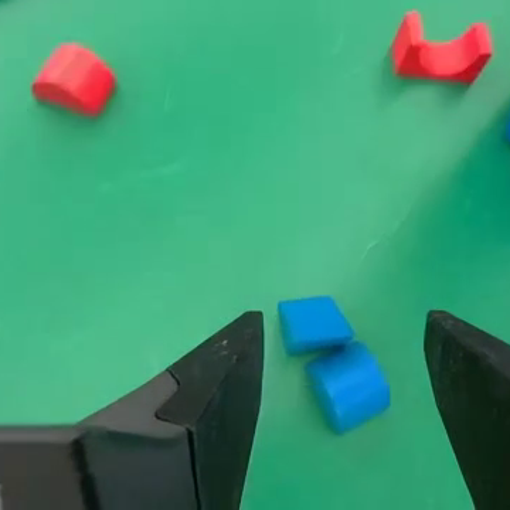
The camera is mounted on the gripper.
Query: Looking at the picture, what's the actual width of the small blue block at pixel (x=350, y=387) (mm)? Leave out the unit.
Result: 33
